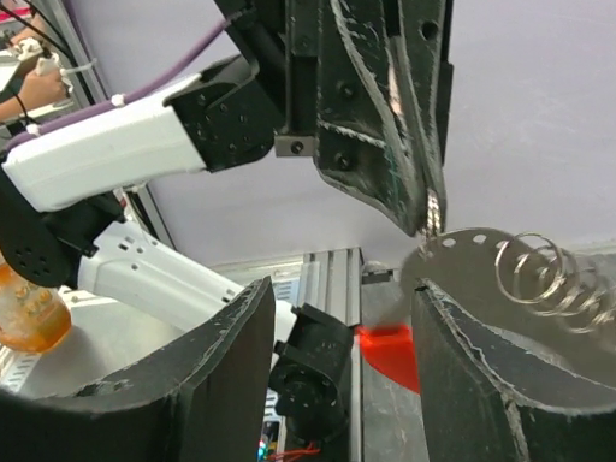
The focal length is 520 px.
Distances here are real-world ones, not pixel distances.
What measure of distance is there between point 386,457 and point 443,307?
0.465m

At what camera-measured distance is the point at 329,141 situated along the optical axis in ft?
0.727

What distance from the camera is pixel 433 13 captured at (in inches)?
7.59

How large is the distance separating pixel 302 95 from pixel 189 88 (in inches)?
5.27

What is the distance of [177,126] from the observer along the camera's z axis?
13.84 inches

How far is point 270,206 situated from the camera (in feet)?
2.586

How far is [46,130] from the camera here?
0.418m

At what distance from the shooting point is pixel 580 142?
2.240ft

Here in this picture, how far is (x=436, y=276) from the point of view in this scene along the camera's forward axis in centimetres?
15.8

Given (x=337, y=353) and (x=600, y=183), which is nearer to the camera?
(x=337, y=353)

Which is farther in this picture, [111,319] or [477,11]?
[111,319]

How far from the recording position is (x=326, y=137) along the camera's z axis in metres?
0.221

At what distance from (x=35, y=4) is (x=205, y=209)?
13.12 inches

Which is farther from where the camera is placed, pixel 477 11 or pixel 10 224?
pixel 477 11

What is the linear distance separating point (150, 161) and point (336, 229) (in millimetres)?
458

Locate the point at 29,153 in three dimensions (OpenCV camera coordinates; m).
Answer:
(-0.210, -0.059, 0.408)

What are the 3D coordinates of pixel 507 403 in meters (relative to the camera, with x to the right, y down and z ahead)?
(0.025, 0.022, 0.063)
